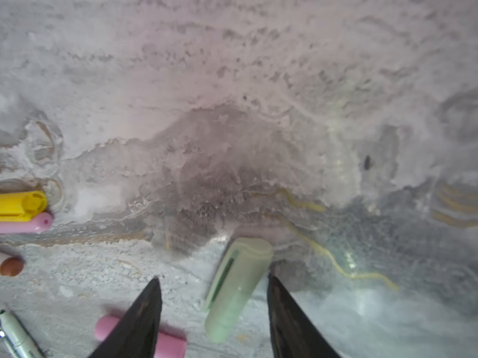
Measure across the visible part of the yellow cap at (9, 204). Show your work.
Real size ≈ 1.4 cm
Edge pixels: (8, 193), (11, 221)
Size in the image = √((11 - 8)² + (221 - 193)²) = 28 px
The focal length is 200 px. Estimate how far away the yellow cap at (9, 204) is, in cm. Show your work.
Depth = focal length × real size / size in the image = 200 × 1.4 / 28 = 10.0 cm
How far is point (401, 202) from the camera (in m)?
0.071
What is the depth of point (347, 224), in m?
0.078
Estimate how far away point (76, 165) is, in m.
0.098
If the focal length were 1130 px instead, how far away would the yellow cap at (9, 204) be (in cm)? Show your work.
Depth = focal length × real size / size in the image = 1130 × 1.4 / 28 = 56.5 cm
